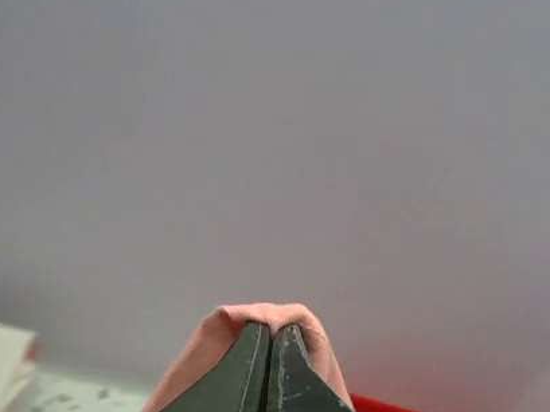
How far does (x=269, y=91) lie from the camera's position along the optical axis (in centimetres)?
67.5

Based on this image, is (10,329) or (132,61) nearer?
(132,61)

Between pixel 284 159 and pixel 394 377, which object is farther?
pixel 394 377

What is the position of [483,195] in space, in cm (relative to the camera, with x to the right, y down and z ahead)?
(31.5, -1.6, 78.0)

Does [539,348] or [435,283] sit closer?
[435,283]

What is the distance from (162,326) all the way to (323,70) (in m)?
0.46

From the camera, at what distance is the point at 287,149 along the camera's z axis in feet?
2.34

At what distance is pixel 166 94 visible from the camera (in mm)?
664

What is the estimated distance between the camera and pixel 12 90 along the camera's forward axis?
2.112ft

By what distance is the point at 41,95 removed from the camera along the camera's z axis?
650 mm

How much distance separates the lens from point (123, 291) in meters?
0.79

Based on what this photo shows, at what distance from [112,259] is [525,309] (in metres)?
0.70

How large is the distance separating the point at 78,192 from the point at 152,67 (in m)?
0.20

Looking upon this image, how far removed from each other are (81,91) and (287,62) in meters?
0.25

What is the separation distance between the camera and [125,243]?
0.75m

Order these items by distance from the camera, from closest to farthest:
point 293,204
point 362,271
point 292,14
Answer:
1. point 292,14
2. point 293,204
3. point 362,271

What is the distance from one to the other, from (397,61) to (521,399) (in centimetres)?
75.0

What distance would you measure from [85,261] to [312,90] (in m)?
0.40

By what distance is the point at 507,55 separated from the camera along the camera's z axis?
0.69 metres

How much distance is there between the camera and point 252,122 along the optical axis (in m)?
0.69

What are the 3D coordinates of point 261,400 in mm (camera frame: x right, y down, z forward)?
(-2, 34, 89)

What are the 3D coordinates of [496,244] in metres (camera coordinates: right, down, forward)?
(0.358, 0.063, 0.825)

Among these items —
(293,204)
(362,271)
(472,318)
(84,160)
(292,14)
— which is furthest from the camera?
(472,318)
